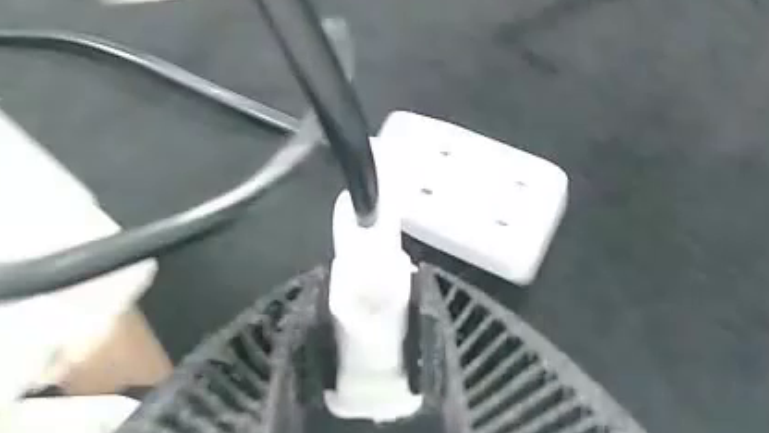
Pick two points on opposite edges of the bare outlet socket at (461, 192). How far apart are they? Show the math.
Real size ≈ 3.2 cm
Edge pixels: (439, 248), (485, 137)
Size in pixels = √((485 − 439)² + (248 − 137)²) = 120 px
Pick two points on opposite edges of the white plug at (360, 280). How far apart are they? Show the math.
Real size ≈ 1.2 cm
Edge pixels: (329, 280), (411, 280)
Size in pixels = 411 − 329 = 82 px
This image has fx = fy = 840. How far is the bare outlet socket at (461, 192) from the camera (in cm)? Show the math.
Distance from the camera = focal length × real size ÷ size in pixels = 840 × 3.2 ÷ 120 = 22.4 cm
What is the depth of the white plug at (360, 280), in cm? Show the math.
Distance from the camera = focal length × real size ÷ size in pixels = 840 × 1.2 ÷ 82 = 12.3 cm
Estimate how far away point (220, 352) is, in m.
0.11
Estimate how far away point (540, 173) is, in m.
0.22
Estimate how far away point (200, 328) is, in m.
0.23
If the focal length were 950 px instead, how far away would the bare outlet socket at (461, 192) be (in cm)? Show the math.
Distance from the camera = focal length × real size ÷ size in pixels = 950 × 3.2 ÷ 120 = 25.3 cm
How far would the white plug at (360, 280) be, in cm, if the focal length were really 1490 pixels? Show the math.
Distance from the camera = focal length × real size ÷ size in pixels = 1490 × 1.2 ÷ 82 = 21.8 cm
